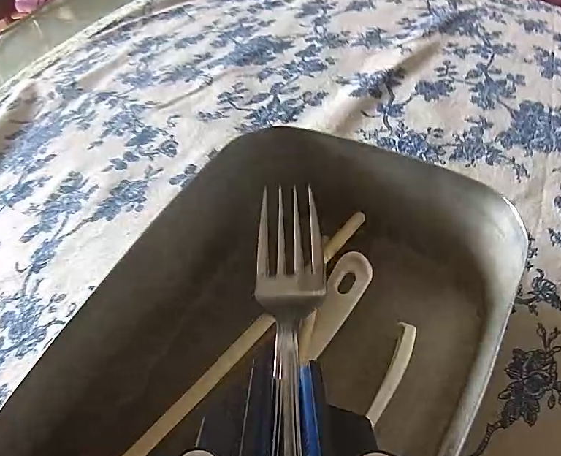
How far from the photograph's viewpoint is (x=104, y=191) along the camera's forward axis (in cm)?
25.9

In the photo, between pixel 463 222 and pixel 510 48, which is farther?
pixel 510 48

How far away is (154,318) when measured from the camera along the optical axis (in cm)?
16.8

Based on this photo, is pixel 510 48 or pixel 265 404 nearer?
pixel 265 404

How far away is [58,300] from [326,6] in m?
0.367

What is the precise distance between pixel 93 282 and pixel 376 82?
0.722ft

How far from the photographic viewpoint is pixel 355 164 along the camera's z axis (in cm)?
17.8

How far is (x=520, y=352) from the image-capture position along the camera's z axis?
16.1 cm

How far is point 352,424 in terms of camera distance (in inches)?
3.59

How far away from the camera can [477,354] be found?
160mm

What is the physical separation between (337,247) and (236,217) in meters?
0.045

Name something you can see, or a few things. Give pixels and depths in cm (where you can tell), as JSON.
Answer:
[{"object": "white spoon", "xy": [340, 298], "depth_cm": 17.1}, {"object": "chopstick", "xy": [193, 394]}, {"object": "metal tray", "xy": [504, 240], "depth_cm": 14.6}, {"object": "metal fork", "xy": [285, 356], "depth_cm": 12.7}]

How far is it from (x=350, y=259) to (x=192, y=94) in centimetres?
20.2

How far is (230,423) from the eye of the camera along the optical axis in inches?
3.53

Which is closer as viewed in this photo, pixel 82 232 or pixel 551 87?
pixel 82 232

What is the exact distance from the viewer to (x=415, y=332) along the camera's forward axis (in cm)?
17.1

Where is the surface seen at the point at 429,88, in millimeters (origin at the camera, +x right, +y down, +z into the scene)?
(102, -98, 291)

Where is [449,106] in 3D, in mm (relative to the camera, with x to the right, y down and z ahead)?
(111, -82, 275)
